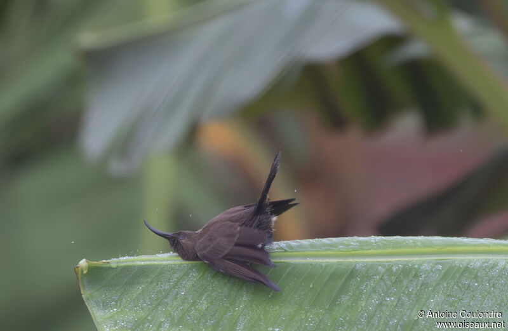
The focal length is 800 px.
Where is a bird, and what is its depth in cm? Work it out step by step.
Location: (235, 237)
Edge pixels: (181, 258), (297, 204)
Size in pixels = √((297 - 181)² + (258 - 204)²) = 128 px
True size ≈ 8.2 cm
Distance from the camera = focal length · true size / size in pixels = 800 · 8.2 / 128 = 51.2 cm
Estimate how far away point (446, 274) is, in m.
0.49
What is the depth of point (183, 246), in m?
0.52
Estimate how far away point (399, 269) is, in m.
0.49
